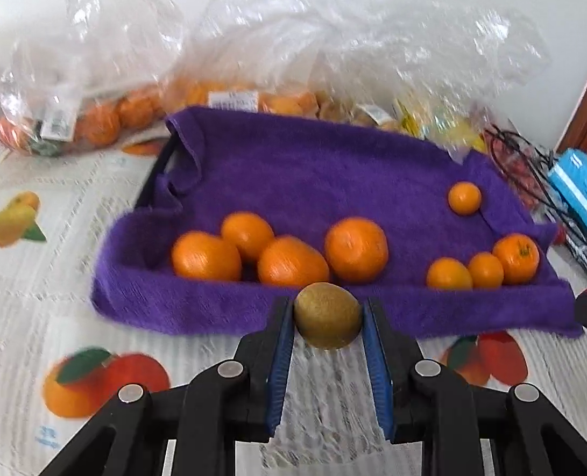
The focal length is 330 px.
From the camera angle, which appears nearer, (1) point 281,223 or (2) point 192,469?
(2) point 192,469

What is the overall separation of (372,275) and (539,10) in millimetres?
530

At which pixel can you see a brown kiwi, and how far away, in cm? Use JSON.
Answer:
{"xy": [327, 315], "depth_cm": 11.0}

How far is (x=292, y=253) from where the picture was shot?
189mm

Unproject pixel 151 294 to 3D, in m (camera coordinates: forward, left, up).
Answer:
(0.164, 0.076, -0.030)

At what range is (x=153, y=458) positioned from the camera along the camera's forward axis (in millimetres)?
60

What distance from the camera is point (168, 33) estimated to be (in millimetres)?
200

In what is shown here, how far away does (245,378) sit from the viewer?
77mm

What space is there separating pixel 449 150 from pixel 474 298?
6.27 inches

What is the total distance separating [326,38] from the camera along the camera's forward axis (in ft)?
0.860

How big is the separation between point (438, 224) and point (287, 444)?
230 millimetres

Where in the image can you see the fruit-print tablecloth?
(10, 306)

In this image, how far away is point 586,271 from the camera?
0.904ft

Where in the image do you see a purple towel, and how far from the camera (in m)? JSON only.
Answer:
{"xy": [311, 172], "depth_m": 0.310}

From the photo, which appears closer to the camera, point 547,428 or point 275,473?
point 547,428

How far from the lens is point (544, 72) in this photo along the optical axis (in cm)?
40.6

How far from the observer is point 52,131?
24.0 cm

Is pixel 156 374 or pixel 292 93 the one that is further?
pixel 292 93

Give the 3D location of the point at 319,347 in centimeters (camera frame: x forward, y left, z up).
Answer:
(11.5, -0.9, -4.0)

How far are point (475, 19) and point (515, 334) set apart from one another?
24.7 centimetres
